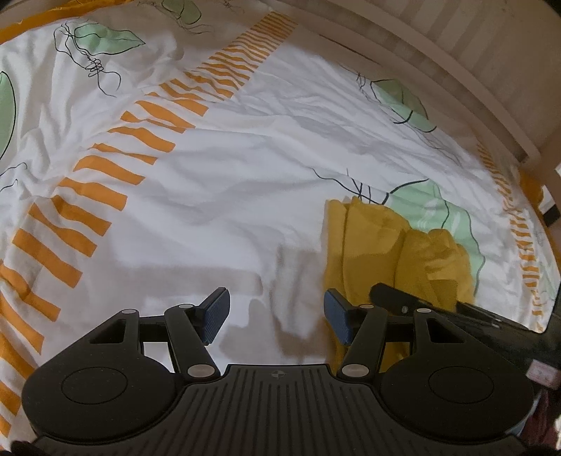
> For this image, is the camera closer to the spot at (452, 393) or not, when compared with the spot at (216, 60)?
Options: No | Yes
Yes
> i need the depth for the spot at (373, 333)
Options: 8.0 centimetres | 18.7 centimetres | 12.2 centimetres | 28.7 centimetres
8.0 centimetres
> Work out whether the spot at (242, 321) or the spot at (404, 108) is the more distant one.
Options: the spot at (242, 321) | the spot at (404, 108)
the spot at (404, 108)
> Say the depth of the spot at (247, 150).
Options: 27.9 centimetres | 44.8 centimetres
27.9 centimetres
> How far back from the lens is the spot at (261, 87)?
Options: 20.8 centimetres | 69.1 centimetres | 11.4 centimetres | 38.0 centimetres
38.0 centimetres
